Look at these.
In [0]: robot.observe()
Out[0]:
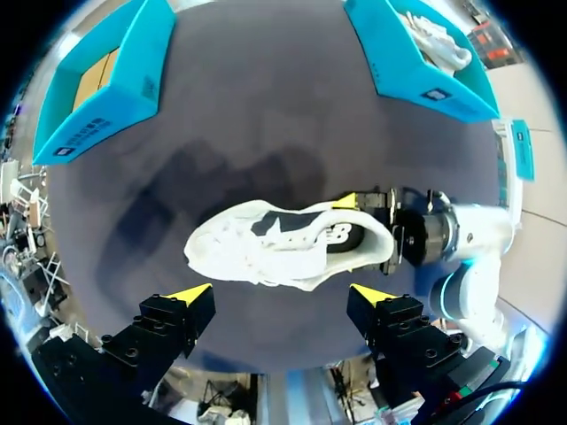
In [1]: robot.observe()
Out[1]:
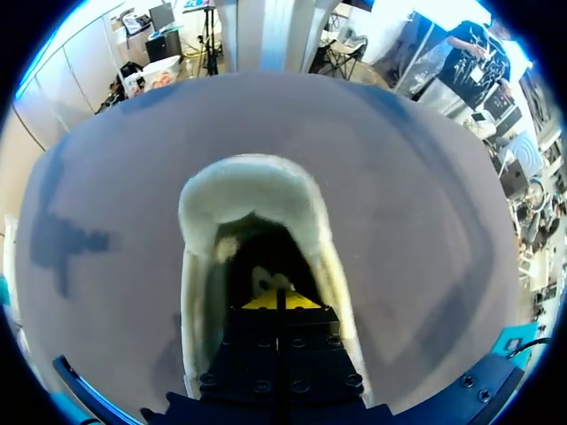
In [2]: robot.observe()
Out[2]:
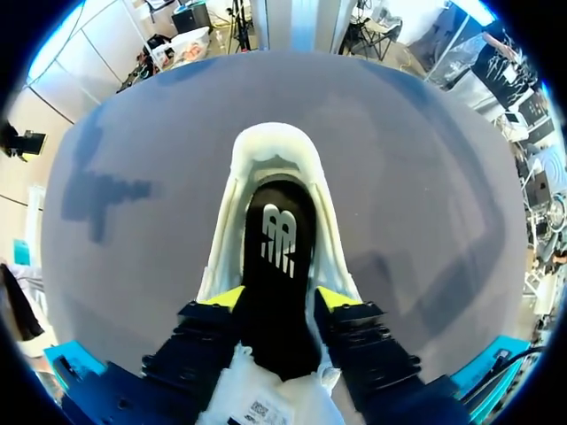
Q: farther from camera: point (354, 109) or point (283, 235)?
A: Point (354, 109).
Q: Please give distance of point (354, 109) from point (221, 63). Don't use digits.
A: Twenty-five centimetres.
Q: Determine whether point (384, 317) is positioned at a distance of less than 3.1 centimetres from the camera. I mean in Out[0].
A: No.
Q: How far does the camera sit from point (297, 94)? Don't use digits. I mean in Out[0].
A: Twenty-six centimetres.
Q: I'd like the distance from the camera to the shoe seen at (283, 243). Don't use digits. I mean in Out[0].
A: Twenty-one centimetres.
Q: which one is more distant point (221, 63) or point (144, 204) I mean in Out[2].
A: Point (221, 63).
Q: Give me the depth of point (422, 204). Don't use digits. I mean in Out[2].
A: Twenty centimetres.
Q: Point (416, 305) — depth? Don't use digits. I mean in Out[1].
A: Fifteen centimetres.
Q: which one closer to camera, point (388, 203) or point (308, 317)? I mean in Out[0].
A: Point (388, 203).
